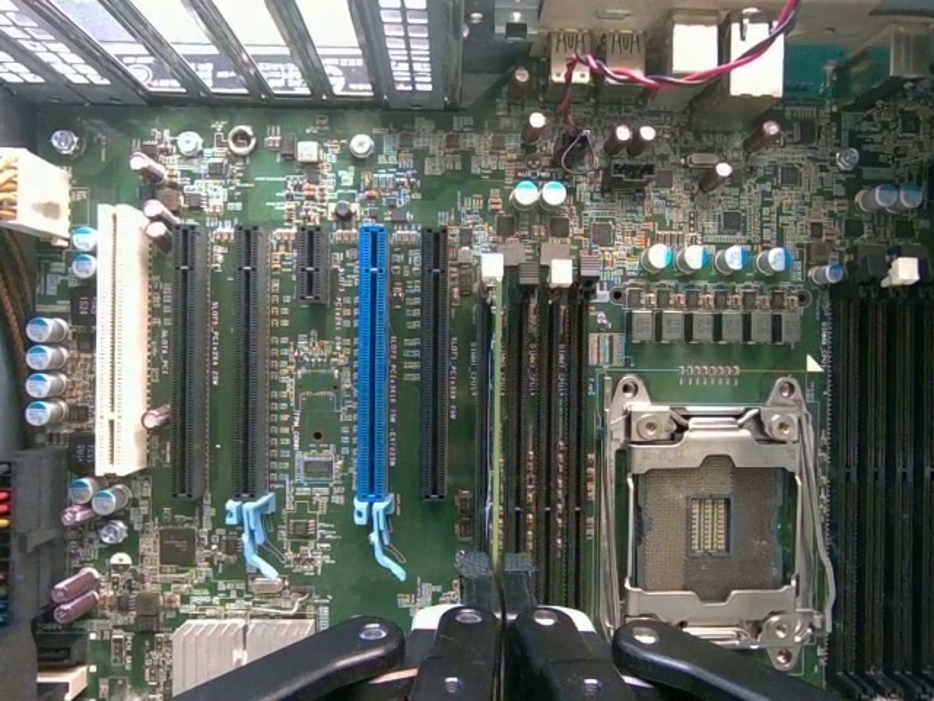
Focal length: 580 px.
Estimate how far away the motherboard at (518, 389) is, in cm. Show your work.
Actual span ~ 30.3 cm
Endpoints: (44, 399), (913, 381)
Apparent span = sqrt((913 - 44)**2 + (399 - 381)**2) = 869 px
Depth = focal length * actual span / apparent span = 580 * 30.3 / 869 = 20.2 cm
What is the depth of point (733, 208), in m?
0.203
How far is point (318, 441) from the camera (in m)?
0.198
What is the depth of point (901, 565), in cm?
20.2
